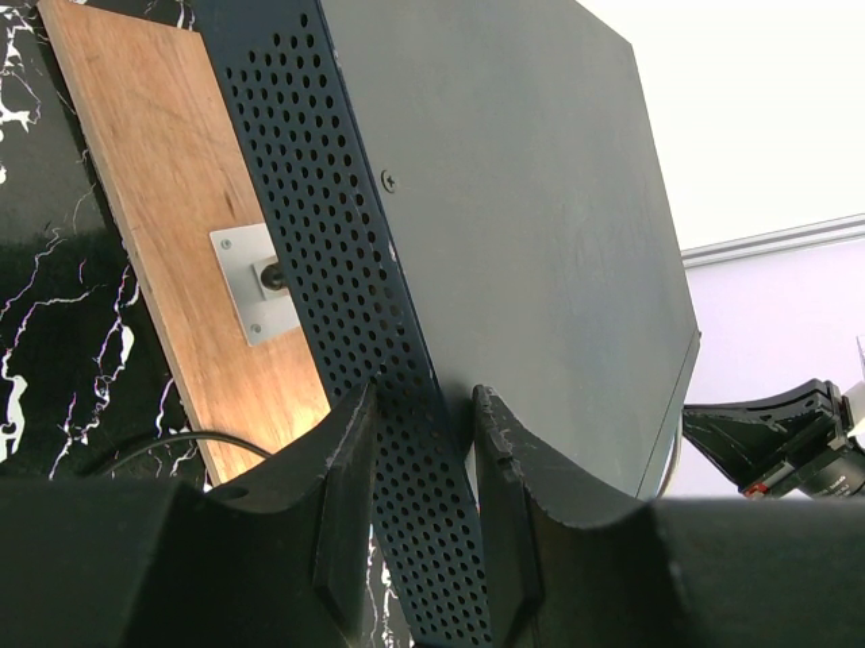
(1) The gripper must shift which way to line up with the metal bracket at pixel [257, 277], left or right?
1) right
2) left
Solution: 2
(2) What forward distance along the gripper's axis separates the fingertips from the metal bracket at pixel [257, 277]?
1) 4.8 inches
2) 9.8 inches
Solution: 2
